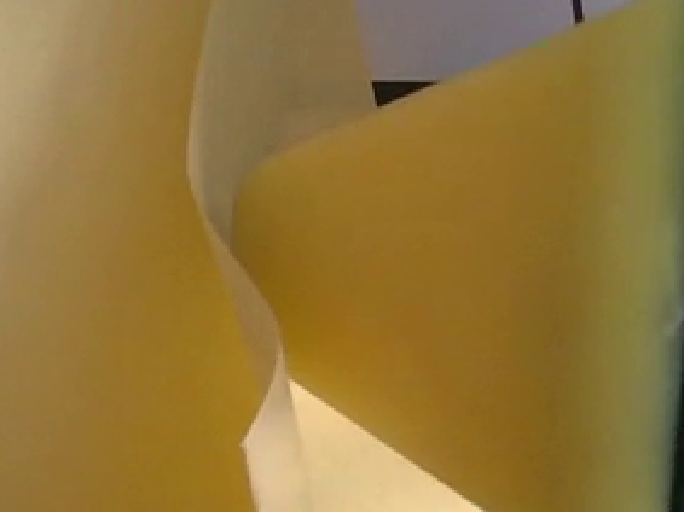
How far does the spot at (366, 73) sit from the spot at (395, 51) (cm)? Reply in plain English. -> The estimated distance from the spot at (366, 73) to the spot at (395, 51) is 1 cm.
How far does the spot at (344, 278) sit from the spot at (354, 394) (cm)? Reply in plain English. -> The estimated distance from the spot at (344, 278) to the spot at (354, 394) is 1 cm.
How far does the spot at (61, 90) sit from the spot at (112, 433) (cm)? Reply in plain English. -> The estimated distance from the spot at (61, 90) to the spot at (112, 433) is 4 cm.
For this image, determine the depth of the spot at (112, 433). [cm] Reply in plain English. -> Looking through the camera, the spot at (112, 433) is about 10 cm away.
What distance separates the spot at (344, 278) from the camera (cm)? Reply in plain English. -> In camera coordinates, the spot at (344, 278) has a depth of 7 cm.
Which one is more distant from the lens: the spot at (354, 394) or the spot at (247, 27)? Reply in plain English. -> Of the spot at (354, 394) and the spot at (247, 27), the more remote from the camera is the spot at (247, 27).
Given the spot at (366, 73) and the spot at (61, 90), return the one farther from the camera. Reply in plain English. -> For the spot at (366, 73) versus the spot at (61, 90), the deeper object is the spot at (366, 73).
